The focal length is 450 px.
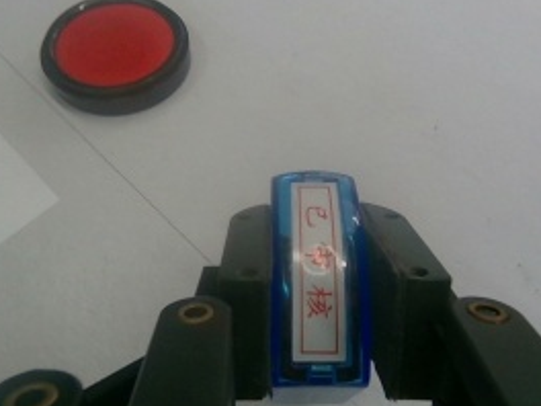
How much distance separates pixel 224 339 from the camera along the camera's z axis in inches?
2.53

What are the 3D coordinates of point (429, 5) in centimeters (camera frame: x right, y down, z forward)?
(8.8, -11.0, 24.9)

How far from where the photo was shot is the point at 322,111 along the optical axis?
8.27 inches

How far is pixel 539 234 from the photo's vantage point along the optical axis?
182mm

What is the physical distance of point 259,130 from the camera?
0.670 ft

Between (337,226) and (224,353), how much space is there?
0.039 m

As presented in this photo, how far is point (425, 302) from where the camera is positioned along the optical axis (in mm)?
74

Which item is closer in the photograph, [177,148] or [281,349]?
[281,349]

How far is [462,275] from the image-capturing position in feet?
0.567

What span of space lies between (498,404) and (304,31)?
0.216 m

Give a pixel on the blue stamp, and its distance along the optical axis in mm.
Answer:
[318, 279], 86 mm

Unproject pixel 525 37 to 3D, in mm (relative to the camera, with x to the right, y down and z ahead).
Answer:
(136, -88, 238)

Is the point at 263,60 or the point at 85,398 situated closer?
the point at 85,398

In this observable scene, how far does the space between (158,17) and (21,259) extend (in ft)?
0.426

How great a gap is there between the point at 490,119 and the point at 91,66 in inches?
7.38

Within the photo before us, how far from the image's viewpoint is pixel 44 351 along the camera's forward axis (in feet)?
0.511

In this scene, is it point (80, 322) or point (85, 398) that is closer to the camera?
point (85, 398)

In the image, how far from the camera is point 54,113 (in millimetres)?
206
